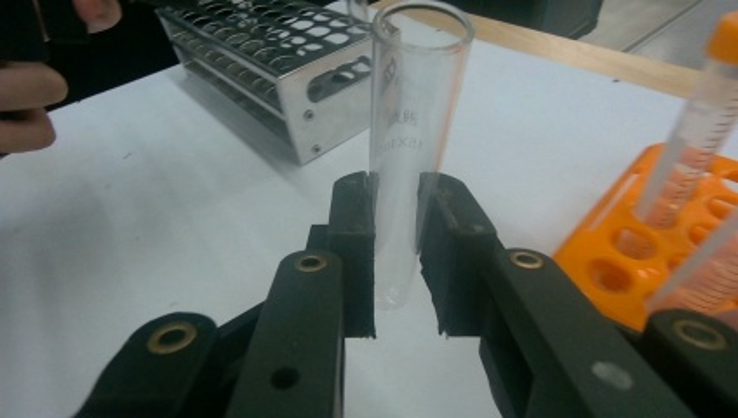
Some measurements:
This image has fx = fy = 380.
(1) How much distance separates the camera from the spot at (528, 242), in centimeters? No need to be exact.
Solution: About 23 centimeters.
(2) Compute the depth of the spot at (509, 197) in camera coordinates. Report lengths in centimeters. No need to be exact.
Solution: About 25 centimeters.
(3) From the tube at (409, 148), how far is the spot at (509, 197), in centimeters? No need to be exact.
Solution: About 20 centimeters.
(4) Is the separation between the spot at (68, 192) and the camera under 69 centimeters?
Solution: Yes.
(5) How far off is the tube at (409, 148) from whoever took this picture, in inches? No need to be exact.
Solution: About 3 inches.
